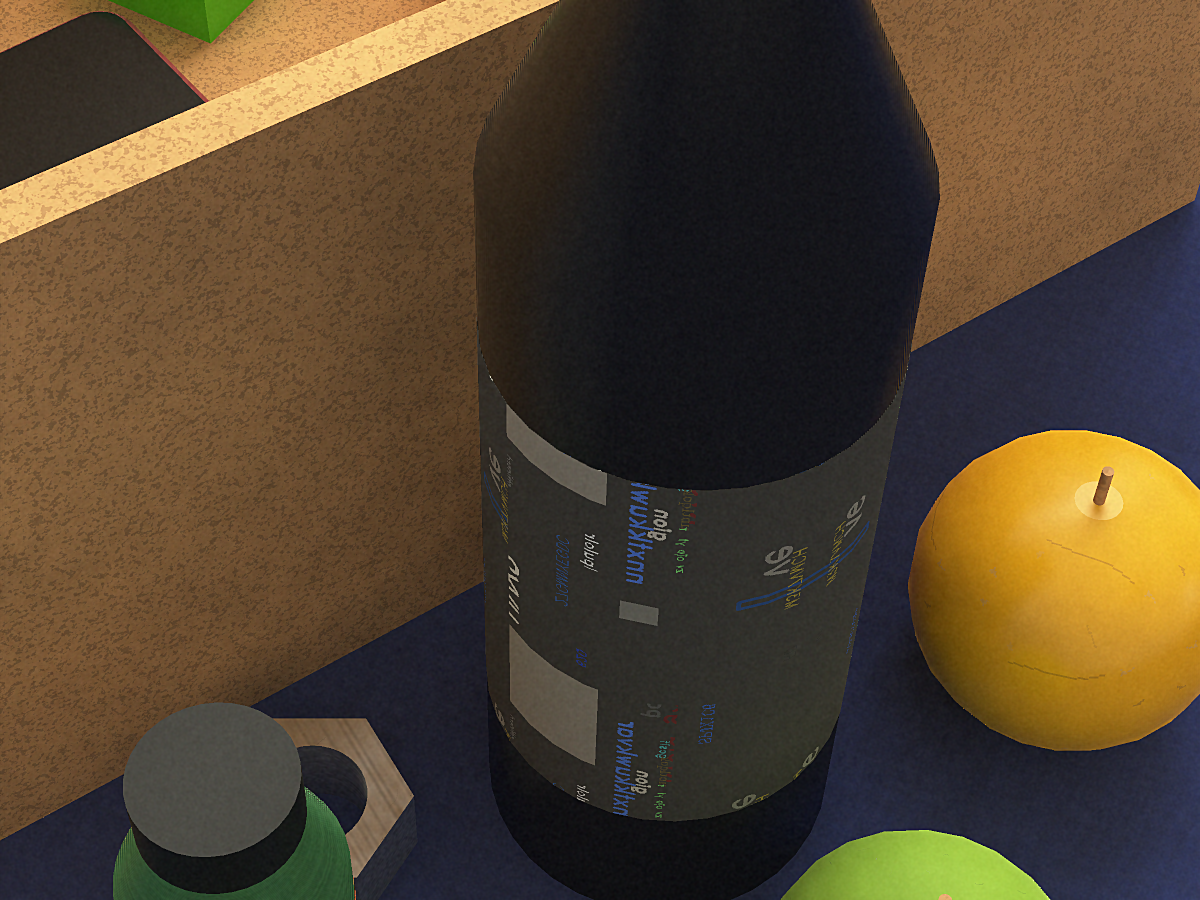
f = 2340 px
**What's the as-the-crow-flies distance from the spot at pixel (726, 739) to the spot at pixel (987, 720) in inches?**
3.3

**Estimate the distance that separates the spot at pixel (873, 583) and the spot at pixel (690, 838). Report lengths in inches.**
4.1

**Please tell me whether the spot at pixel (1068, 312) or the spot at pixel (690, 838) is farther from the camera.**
spot at pixel (1068, 312)

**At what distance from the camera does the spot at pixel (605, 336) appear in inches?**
14.2

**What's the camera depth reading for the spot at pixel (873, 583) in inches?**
22.0

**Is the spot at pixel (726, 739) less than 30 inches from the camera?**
yes

